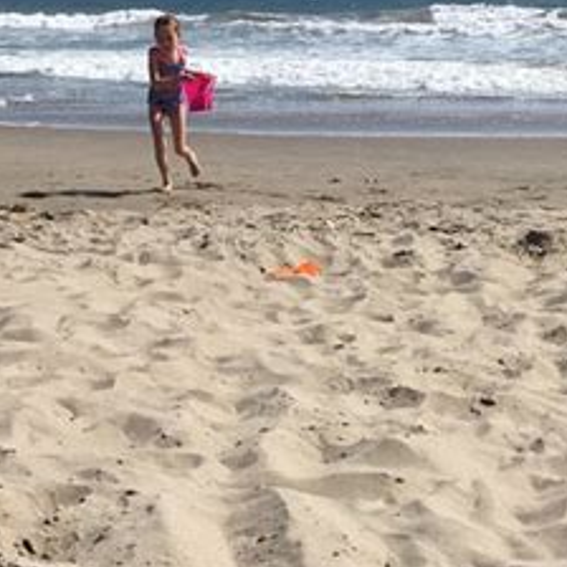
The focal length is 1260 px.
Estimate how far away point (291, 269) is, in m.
6.44
